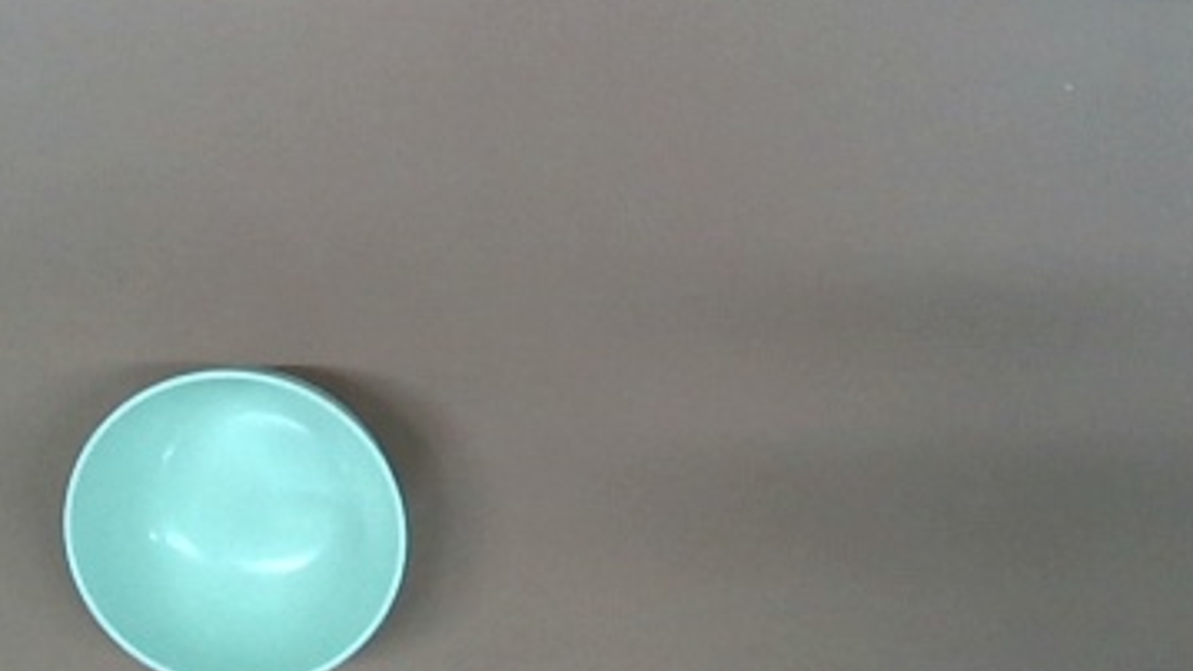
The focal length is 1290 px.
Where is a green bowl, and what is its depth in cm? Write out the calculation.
Location: (237, 533)
Endpoints: (116, 411), (353, 649)
Apparent size = √((353 - 116)² + (649 - 411)²) = 336 px
Actual size ≈ 13.8 cm
Distance = focal length × actual size / apparent size = 1290 × 13.8 / 336 = 53.0 cm
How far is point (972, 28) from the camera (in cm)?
51.7
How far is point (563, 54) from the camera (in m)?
0.522
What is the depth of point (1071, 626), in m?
0.564
